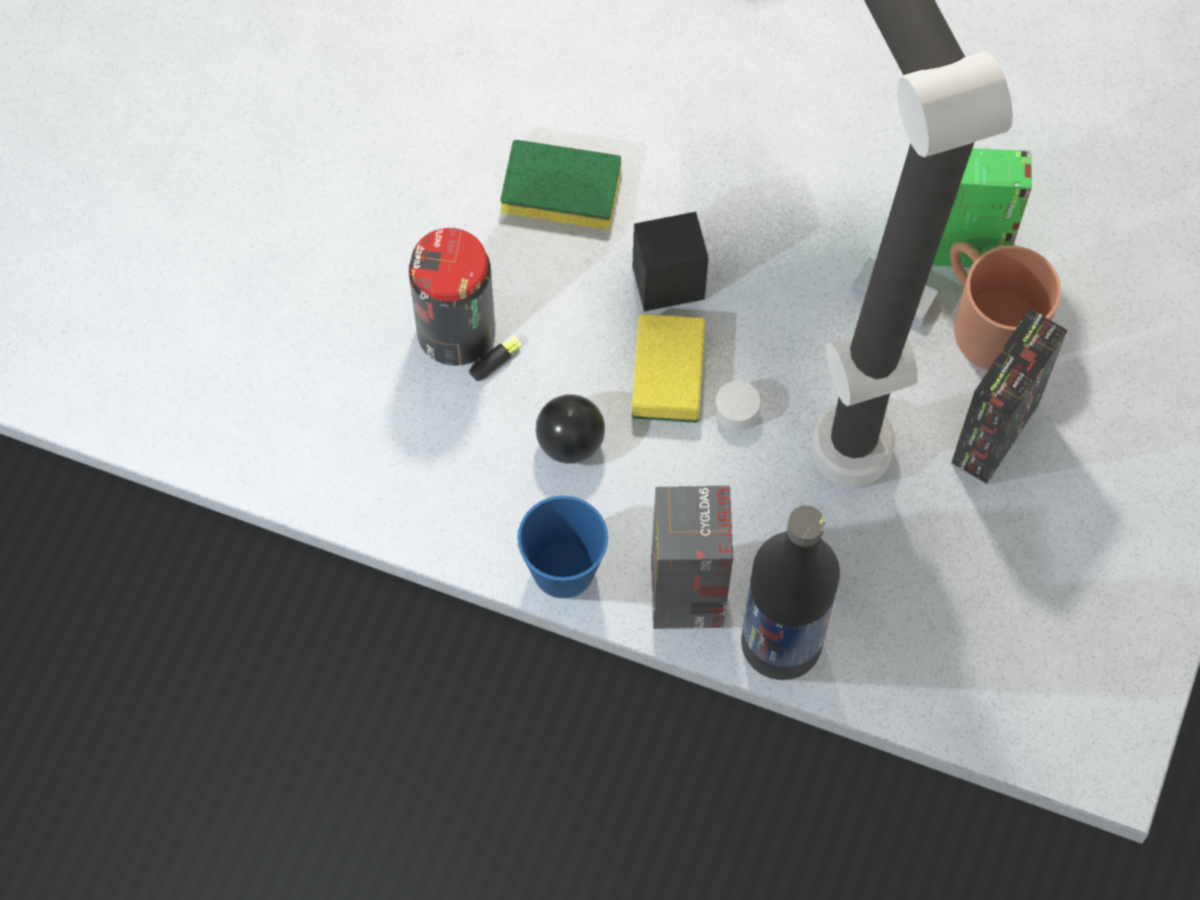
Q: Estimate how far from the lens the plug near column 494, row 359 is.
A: 2.53 meters
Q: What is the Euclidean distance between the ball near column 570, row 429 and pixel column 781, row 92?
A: 0.46 meters
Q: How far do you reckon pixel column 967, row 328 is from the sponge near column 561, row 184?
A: 0.43 meters
